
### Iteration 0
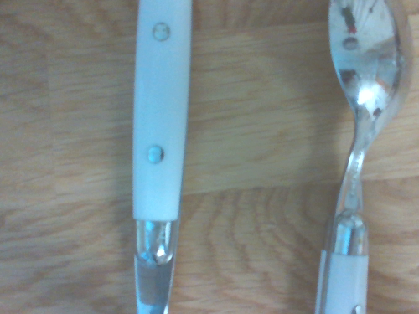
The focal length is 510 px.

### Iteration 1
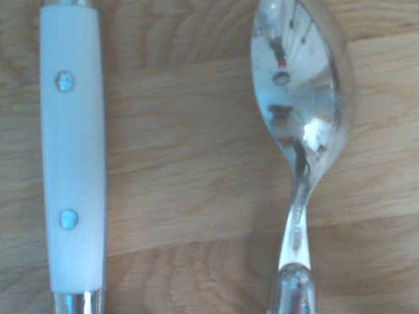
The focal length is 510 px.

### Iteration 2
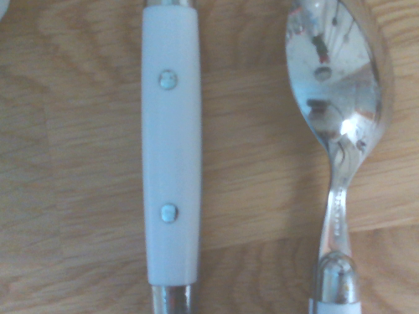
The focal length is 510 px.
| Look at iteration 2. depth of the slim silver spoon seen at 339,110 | 0.132 m |

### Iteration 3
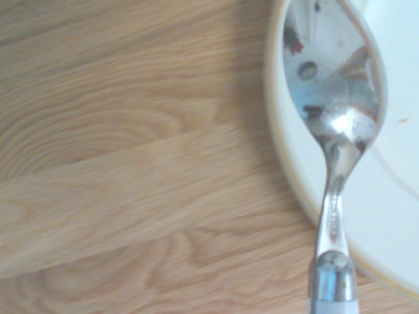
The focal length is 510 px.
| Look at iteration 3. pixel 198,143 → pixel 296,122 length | 0.057 m |
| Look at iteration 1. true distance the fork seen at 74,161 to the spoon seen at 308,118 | 0.061 m |
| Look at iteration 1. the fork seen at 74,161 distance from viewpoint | 0.131 m |
